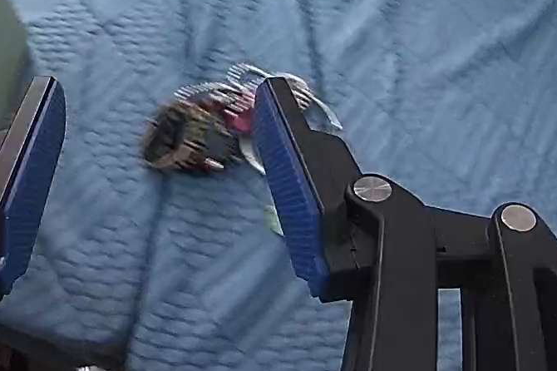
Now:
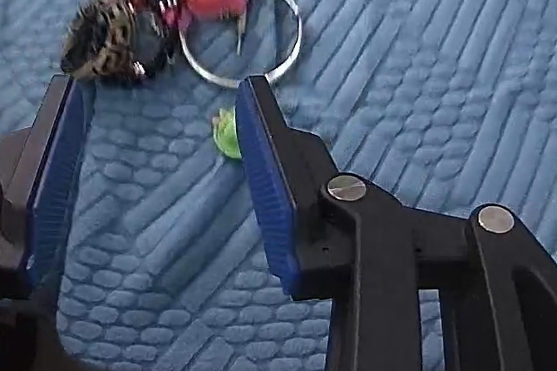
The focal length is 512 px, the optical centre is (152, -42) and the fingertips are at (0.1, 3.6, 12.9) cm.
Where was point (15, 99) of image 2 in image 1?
[94, 177]
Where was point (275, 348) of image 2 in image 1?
out of view
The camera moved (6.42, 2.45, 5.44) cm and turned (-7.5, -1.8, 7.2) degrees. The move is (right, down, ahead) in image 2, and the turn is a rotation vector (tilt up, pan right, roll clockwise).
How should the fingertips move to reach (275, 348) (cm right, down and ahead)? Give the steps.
In image 1: out of view, so can't triangulate
Depth by eye ≈ 15.8 cm
Right of the camera ≈ 5.0 cm
Down from the camera ≈ 15.8 cm
From the fingertips = (right, down, depth) − fingertips = (5.0, 15.8, 15.8) − (0.1, 3.6, 12.9) = (4.9, 12.2, 2.9) cm
Between the fingers? no
